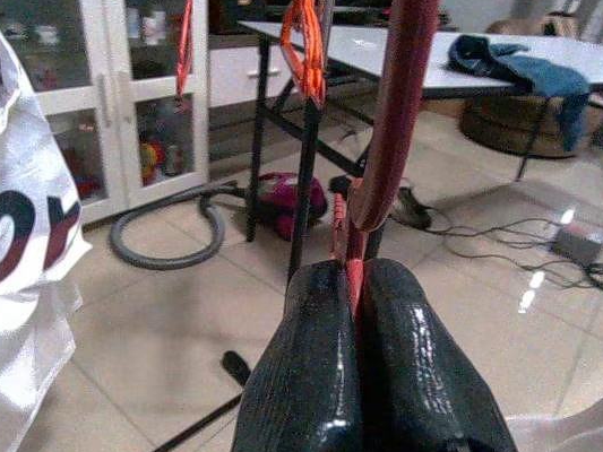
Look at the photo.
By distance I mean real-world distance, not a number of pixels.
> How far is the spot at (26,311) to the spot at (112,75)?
approximately 944 millimeters
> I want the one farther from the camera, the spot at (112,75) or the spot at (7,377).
the spot at (112,75)
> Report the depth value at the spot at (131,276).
approximately 1280 millimeters
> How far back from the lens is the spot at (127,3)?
approximately 1254 millimeters
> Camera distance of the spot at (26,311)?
approximately 493 millimeters
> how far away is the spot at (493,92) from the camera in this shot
approximately 877 millimeters
